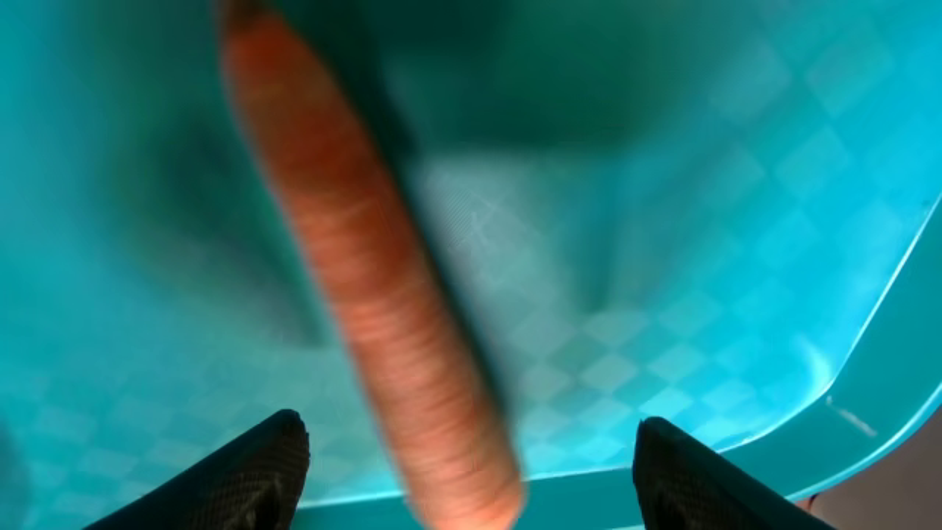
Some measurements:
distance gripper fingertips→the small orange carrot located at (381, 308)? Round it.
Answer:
3 centimeters
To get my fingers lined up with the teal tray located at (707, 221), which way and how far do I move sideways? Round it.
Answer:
5 centimeters right
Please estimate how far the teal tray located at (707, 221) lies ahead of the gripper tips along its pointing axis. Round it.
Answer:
2 centimeters
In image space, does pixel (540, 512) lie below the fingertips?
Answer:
yes
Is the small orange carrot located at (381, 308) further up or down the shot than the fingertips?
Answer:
up
